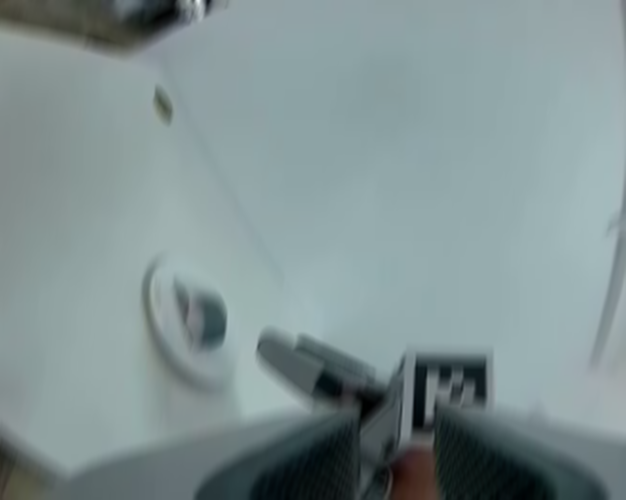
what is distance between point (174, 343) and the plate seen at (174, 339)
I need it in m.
From point (174, 343) to the plate seen at (174, 339) it is 0.005 m.
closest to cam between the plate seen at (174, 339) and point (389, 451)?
Of the plate seen at (174, 339) and point (389, 451), the lower depth value goes to point (389, 451).
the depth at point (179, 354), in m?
The depth of point (179, 354) is 0.307 m.
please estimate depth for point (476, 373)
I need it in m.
The estimated depth of point (476, 373) from the camera is 0.173 m.
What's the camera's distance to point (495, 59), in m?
Measured from the camera, point (495, 59) is 0.608 m away.
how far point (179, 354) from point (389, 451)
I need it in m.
The 3D distance between point (179, 354) and point (389, 451) comes to 0.236 m.
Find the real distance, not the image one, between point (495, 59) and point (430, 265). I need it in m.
Point (430, 265) lies at a distance from point (495, 59) of about 0.661 m.
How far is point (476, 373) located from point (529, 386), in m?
The estimated distance from point (529, 386) to point (476, 373) is 1.794 m.
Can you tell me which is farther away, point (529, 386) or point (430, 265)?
In terms of distance to the camera, between point (529, 386) and point (430, 265) the larger belongs to point (529, 386).
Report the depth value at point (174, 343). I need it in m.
Judging by eye, point (174, 343) is 0.308 m from the camera.
